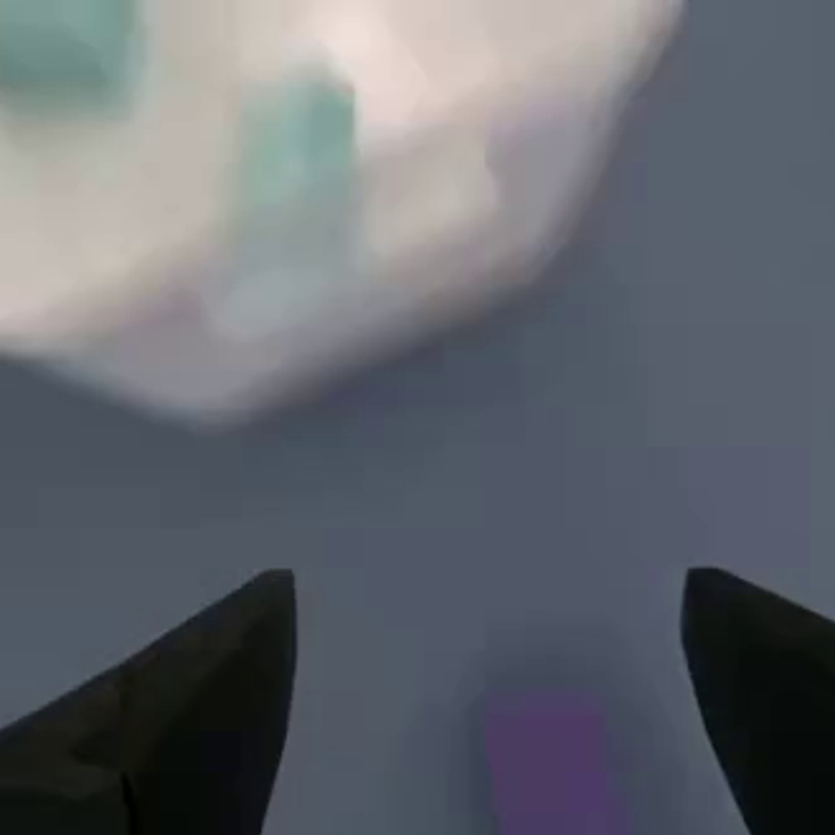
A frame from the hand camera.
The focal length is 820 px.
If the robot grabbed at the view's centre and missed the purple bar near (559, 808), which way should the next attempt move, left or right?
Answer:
right
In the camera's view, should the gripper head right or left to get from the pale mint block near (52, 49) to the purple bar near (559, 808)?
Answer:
right
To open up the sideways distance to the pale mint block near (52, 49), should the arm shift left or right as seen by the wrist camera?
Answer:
right
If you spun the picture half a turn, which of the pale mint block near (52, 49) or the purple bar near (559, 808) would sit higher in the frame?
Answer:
the purple bar
